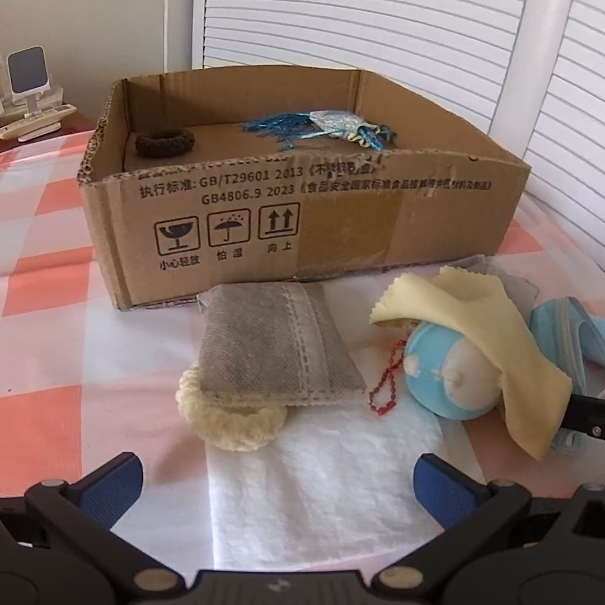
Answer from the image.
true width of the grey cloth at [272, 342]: 0.060 m
